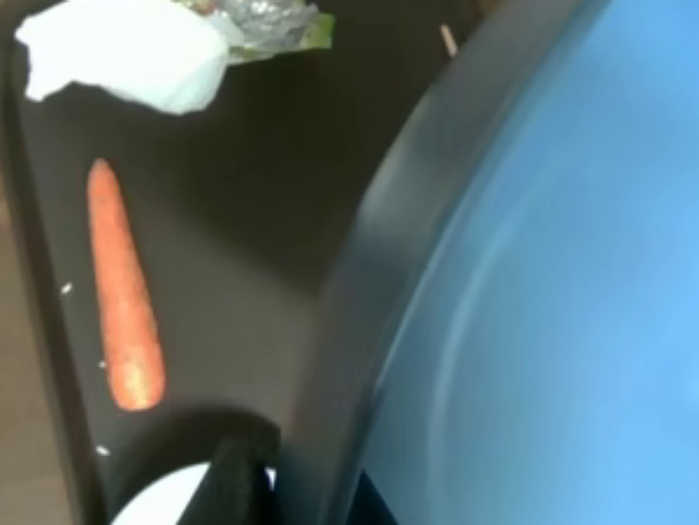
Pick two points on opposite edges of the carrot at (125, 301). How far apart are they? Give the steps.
Physical span ≈ 13.6 cm
Edges: (103, 160), (142, 410)
Span in the image = √((142 - 103)² + (410 - 160)²) = 253 px
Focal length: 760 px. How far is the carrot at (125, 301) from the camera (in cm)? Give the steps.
Distance from the camera = focal length · physical span / span in the image = 760 · 13.6 / 253 = 40.9 cm
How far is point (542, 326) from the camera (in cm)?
12.8
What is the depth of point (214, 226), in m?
0.42
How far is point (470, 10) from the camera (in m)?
0.48
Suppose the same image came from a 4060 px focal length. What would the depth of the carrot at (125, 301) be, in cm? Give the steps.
Distance from the camera = focal length · physical span / span in the image = 4060 · 13.6 / 253 = 218.2 cm
